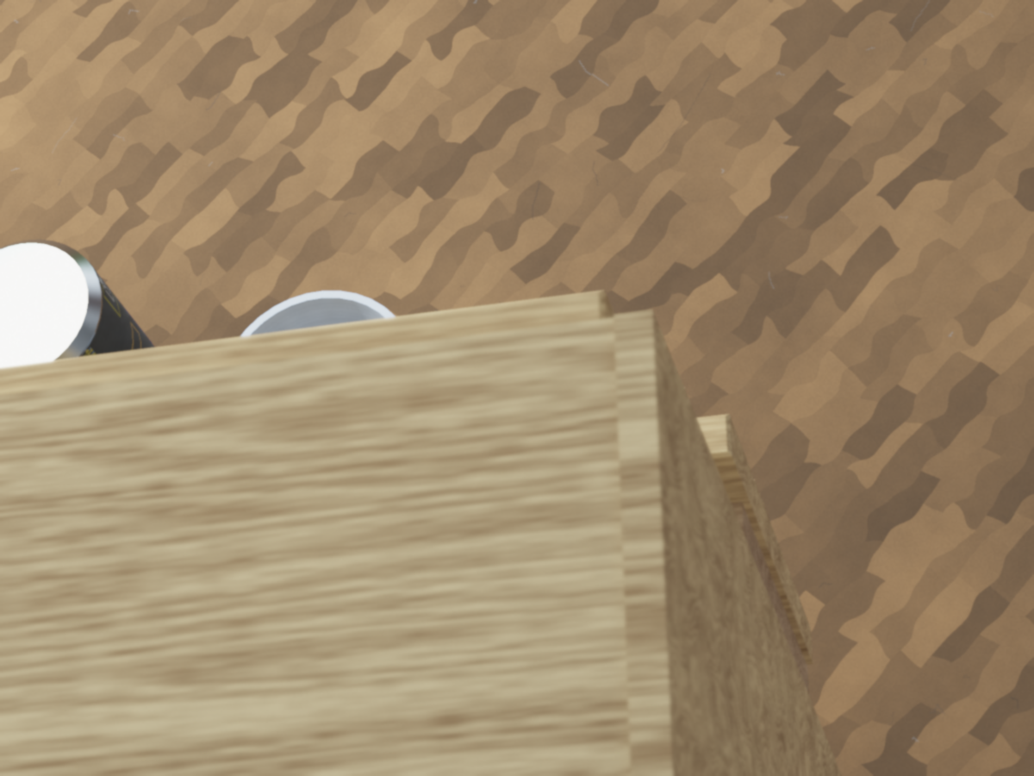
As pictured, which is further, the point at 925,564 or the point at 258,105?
the point at 258,105

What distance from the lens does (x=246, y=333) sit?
1024 mm

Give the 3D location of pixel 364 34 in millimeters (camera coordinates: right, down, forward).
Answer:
(-68, -158, 1181)

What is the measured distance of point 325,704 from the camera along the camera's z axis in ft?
1.57

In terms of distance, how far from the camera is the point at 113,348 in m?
1.02

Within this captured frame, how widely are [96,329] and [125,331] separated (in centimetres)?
2.7

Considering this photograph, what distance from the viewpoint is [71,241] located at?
116.9 centimetres

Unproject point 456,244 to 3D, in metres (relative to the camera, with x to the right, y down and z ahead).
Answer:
(-0.026, -0.061, 1.122)

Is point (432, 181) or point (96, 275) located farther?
point (432, 181)

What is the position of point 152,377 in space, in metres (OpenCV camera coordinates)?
(-0.071, -0.002, 0.518)

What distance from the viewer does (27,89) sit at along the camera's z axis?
1.21 meters

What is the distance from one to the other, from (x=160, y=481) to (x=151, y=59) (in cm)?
72.3

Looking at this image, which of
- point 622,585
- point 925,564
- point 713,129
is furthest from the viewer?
point 713,129

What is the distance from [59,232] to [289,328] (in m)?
0.18

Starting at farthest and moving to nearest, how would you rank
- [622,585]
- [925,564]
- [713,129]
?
[713,129] > [925,564] > [622,585]

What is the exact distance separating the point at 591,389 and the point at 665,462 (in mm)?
19

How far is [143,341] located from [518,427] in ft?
1.89

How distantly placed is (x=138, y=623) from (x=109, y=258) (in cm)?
68.2

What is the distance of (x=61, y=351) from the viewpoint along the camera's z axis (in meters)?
1.00

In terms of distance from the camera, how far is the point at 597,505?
19.02 inches

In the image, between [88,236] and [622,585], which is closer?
[622,585]

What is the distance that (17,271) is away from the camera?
3.339 feet

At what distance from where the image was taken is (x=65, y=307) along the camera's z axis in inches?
39.57
